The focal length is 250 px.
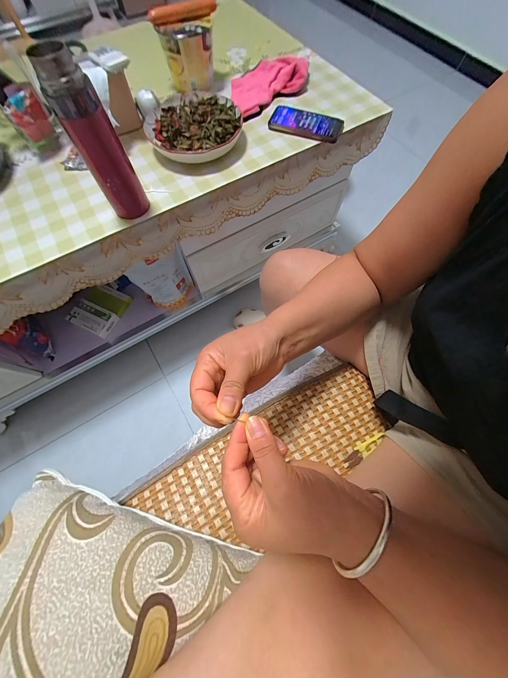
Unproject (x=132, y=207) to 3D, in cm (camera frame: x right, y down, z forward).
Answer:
(-23.5, -25.4, 47.4)

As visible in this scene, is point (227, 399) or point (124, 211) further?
point (124, 211)

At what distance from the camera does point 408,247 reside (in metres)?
0.277

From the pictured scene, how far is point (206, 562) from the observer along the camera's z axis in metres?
0.282

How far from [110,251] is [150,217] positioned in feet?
0.348

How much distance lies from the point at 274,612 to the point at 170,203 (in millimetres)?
624

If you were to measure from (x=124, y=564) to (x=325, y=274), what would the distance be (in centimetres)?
42.1

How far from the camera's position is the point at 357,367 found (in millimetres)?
453

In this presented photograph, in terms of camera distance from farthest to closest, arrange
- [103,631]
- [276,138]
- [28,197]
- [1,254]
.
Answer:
1. [276,138]
2. [28,197]
3. [1,254]
4. [103,631]

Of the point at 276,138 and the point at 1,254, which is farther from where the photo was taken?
the point at 276,138

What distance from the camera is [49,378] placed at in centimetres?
75.3

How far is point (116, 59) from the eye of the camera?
1.680 ft

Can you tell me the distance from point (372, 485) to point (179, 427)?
2.196 ft

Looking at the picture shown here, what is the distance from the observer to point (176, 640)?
0.810 ft

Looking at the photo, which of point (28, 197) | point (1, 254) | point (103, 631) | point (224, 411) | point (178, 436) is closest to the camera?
point (224, 411)

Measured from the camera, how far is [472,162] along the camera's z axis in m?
0.201

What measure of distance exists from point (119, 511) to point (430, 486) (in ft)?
1.249

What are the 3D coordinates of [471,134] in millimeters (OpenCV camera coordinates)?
(181, -171, 205)

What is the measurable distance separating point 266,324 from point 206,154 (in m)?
0.465

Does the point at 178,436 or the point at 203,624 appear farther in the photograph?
the point at 178,436

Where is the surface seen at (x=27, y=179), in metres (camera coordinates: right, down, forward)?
(-0.490, -0.347, 0.532)

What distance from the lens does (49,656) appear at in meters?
0.222

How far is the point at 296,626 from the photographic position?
205 mm
